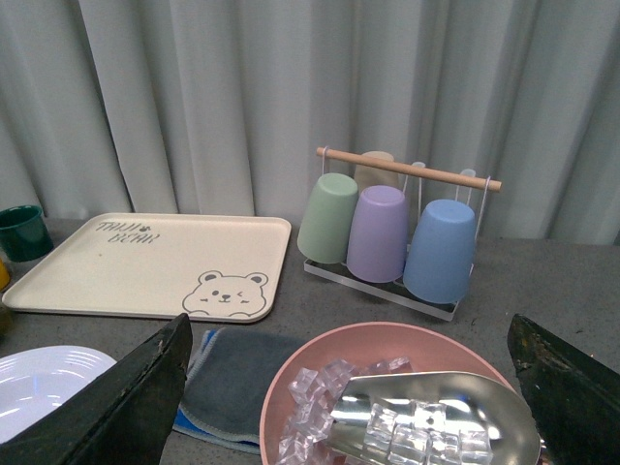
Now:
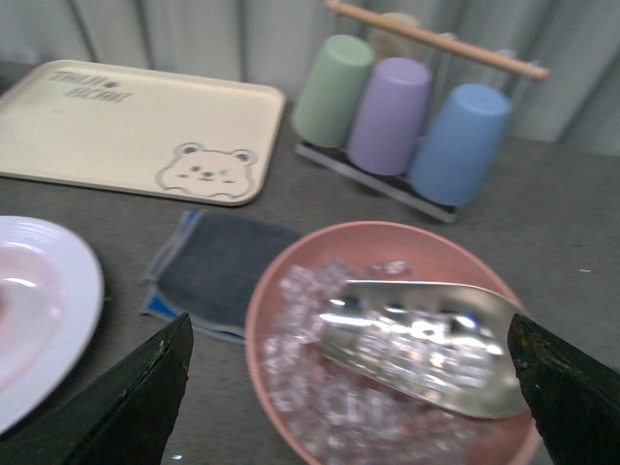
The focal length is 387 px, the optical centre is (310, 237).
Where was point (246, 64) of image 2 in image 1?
[257, 201]
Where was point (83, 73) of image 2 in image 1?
[122, 222]
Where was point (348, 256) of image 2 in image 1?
[351, 356]
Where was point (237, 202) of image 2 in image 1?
[252, 319]
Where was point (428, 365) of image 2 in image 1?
[432, 453]
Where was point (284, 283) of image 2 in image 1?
[293, 385]
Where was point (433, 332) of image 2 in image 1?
[435, 420]
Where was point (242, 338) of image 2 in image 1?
[258, 445]
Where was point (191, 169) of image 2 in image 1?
[211, 293]
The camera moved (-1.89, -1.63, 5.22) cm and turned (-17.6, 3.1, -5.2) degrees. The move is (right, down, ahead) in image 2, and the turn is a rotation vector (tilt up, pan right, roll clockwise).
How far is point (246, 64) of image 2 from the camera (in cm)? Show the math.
Match in image 1: (257, 201)
Lens distortion: small
With the camera's turn undone = (257, 201) rotated by (17.6, -3.1, 5.2) degrees = (240, 66)
Parallax in x = 240 - 246 = -6 px, too small to triangulate
Estimated depth: about 60.3 cm
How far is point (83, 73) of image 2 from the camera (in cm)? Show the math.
Match in image 1: (122, 222)
Lens distortion: small
With the camera's turn undone = (122, 222) rotated by (17.6, -3.1, 5.2) degrees = (89, 75)
Parallax in x = 89 - 83 = 6 px, too small to triangulate
Estimated depth: about 61.3 cm
